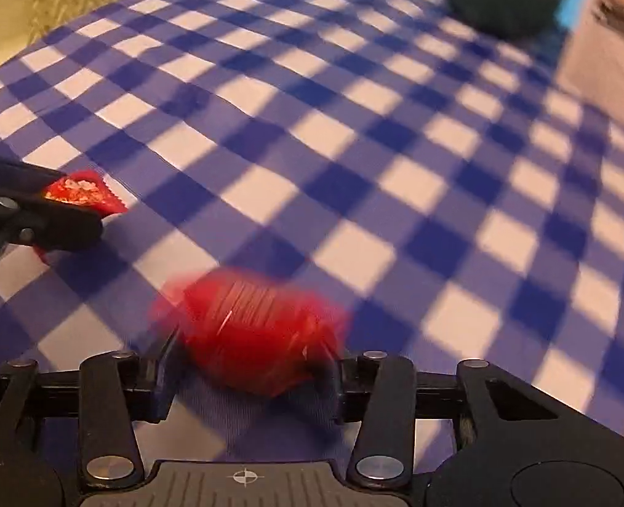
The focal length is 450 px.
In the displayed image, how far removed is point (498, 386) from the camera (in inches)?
3.32

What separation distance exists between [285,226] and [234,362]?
0.096 meters

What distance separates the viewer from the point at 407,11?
1.226 ft

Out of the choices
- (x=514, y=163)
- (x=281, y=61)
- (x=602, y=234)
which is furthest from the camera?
(x=281, y=61)

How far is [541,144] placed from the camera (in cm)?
26.6

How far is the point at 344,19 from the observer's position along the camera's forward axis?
1.134 ft

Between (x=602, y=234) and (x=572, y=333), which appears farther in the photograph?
(x=602, y=234)

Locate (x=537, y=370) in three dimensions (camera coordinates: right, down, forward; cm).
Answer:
(9.6, 4.9, 17.3)

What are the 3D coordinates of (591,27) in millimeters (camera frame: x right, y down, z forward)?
(227, -167, 281)

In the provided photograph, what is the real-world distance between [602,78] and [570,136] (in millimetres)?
84

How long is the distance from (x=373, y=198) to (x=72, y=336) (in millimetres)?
150

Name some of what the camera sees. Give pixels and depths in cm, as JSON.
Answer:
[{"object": "bigger red snack packet", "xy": [250, 327], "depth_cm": 11.6}, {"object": "candy", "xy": [86, 192], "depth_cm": 16.5}]

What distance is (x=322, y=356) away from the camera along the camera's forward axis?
113mm

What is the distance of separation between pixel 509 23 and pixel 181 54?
28.6 centimetres

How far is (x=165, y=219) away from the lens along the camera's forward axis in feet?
0.670

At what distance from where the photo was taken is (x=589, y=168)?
0.844 feet

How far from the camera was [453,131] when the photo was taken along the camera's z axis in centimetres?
26.2

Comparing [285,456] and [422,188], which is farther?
[422,188]
